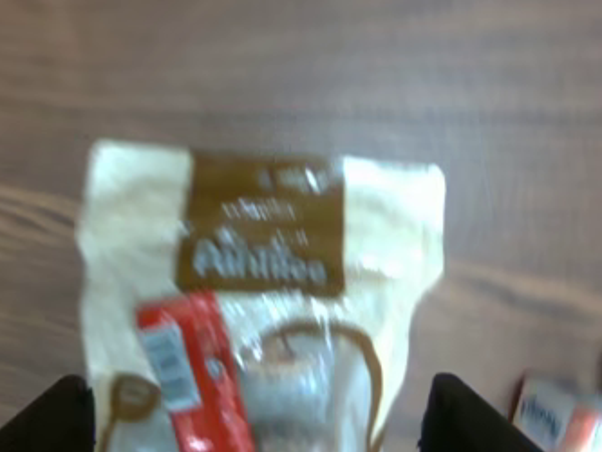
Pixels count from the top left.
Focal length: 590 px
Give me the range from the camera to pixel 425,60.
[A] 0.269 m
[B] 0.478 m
[A] 0.269 m

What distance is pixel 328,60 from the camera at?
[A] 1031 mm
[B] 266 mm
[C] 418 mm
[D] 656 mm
[B] 266 mm

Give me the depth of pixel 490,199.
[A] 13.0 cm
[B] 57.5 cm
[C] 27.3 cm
[C] 27.3 cm

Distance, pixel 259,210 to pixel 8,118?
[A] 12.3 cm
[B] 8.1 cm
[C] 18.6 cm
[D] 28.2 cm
[A] 12.3 cm

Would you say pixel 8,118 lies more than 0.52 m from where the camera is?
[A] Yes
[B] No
[B] No

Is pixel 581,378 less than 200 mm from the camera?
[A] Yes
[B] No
[B] No

